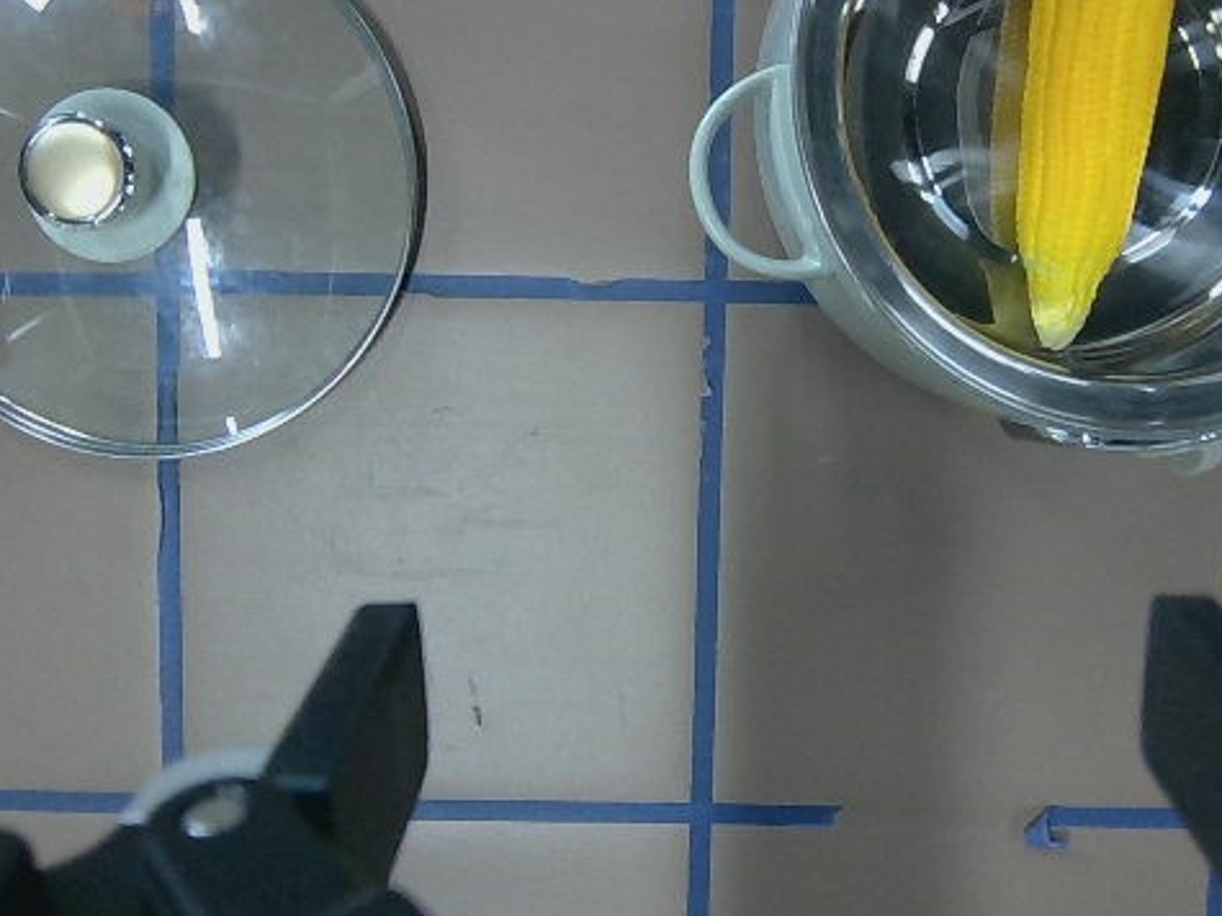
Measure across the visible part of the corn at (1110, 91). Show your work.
True size ≈ 4.7 cm
Endpoints: (1024, 82), (1157, 96)
Size in pixels = √((1157 - 1024)² + (96 - 82)²) = 134 px
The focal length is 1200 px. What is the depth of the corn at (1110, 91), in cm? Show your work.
Depth = focal length × true size / size in pixels = 1200 × 4.7 / 134 = 42.1 cm
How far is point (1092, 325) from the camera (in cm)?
47.9
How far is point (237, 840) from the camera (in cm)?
9.5
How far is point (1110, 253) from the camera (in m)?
0.446
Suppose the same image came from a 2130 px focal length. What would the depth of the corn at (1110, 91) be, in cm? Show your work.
Depth = focal length × true size / size in pixels = 2130 × 4.7 / 134 = 74.7 cm
